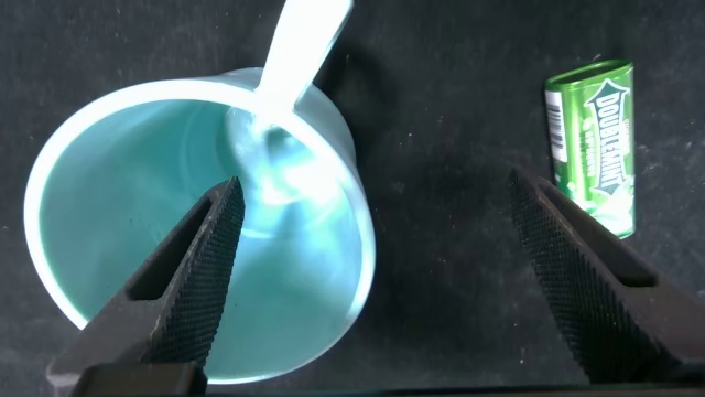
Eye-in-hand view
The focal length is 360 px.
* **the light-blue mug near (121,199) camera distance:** 4.3 inches.
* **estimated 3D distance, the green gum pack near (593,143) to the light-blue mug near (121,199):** 7.2 inches.
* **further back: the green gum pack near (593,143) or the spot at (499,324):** The spot at (499,324).
